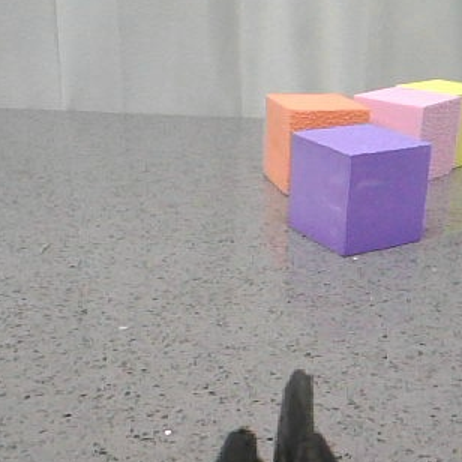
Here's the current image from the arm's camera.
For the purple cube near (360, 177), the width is 3.2 in.
